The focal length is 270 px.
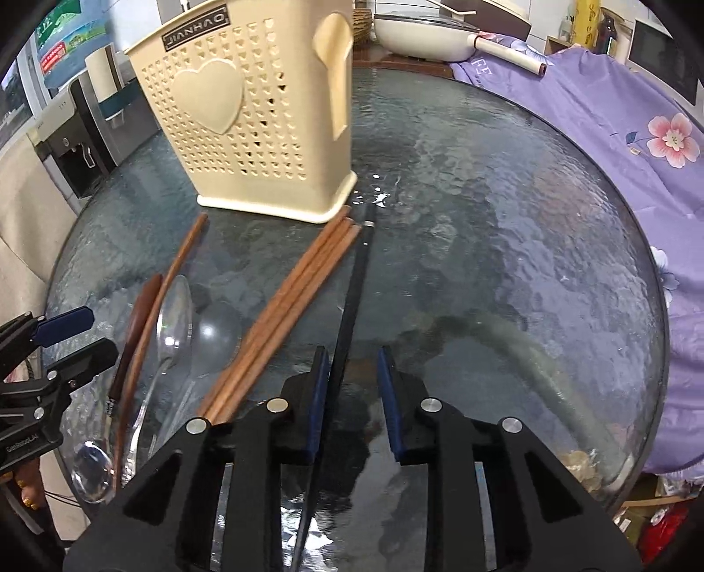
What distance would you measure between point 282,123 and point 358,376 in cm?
13.8

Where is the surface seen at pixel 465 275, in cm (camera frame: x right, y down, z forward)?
(7.1, -0.6, 15.8)

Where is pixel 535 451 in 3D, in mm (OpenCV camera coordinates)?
(48, 43, 48)

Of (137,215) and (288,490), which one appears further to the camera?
(137,215)

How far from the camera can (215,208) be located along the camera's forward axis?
0.669ft

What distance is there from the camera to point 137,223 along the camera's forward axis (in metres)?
0.209

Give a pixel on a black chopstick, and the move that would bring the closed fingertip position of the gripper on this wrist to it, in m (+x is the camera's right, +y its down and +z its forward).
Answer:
(352, 291), offset (0.000, -0.033, 0.027)

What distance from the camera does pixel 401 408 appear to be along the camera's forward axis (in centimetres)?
7.6

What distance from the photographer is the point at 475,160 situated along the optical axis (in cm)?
22.7

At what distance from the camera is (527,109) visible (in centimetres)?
33.1

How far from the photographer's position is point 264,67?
93 millimetres

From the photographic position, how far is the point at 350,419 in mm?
119

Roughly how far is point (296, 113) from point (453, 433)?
0.148m

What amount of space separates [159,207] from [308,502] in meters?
0.281

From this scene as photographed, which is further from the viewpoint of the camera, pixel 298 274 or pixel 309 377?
pixel 298 274

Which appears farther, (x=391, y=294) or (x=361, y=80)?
(x=361, y=80)

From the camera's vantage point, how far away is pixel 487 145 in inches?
9.66

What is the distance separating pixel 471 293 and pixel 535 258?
0.067 metres
